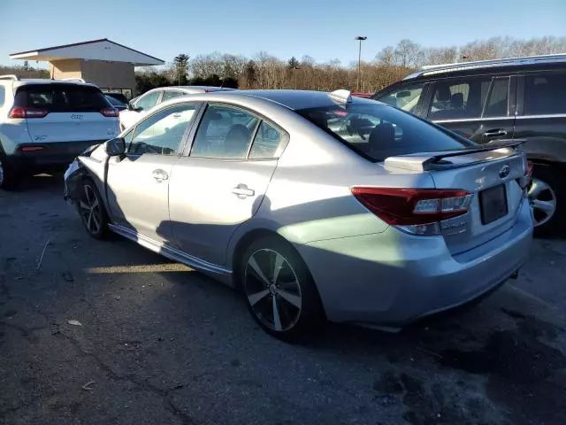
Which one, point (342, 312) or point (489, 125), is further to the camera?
point (489, 125)

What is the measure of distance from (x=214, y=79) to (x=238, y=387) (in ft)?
140

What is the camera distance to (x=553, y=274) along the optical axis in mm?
4293

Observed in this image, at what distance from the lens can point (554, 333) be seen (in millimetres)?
3279

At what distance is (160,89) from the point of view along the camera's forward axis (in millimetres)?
12242

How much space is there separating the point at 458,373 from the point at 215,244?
5.91 ft

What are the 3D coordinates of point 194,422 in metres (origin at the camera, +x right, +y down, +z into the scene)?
(-0.45, 1.06, 2.44)

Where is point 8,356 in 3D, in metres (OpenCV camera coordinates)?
(-1.72, 0.90, 3.02)

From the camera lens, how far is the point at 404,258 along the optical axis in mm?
2486

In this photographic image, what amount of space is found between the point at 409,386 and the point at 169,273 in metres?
2.47

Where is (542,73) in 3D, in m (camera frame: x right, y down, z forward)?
(2.66, -1.43, 4.95)

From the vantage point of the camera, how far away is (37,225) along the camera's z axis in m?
5.92

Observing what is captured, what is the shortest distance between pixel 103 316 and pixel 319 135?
207 centimetres

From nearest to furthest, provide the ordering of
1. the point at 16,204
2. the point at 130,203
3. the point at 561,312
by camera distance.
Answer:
1. the point at 561,312
2. the point at 130,203
3. the point at 16,204

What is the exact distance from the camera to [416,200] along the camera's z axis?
8.11 ft

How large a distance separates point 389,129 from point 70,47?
3896 centimetres

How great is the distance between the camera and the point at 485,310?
3645 mm

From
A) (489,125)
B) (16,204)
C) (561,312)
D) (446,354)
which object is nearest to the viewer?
(446,354)

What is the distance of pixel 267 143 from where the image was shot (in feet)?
10.7

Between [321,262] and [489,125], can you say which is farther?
[489,125]

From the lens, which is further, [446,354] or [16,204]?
[16,204]

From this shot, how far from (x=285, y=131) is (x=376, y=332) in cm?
151

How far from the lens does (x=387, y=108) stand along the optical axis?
389 centimetres
